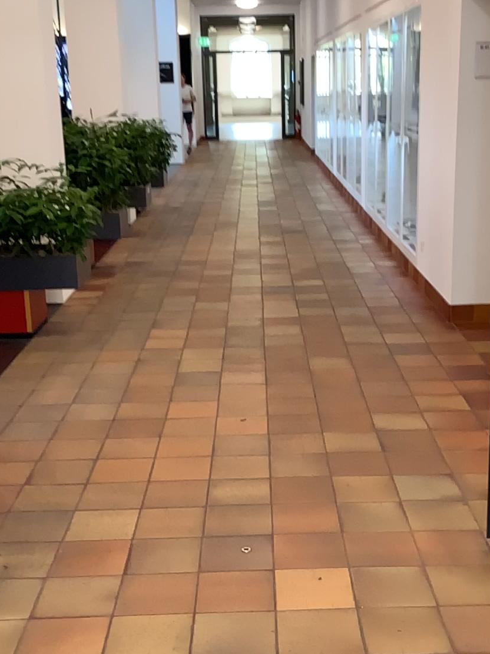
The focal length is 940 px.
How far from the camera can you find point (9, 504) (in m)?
3.67

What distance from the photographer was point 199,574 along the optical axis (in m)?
3.12

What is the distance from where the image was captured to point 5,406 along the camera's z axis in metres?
4.70

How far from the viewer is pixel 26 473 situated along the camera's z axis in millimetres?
3937

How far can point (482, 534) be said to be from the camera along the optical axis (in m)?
3.29

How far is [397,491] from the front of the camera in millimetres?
3689

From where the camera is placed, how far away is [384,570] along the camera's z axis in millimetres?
3110

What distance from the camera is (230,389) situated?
485 cm

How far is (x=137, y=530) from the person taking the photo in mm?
3423
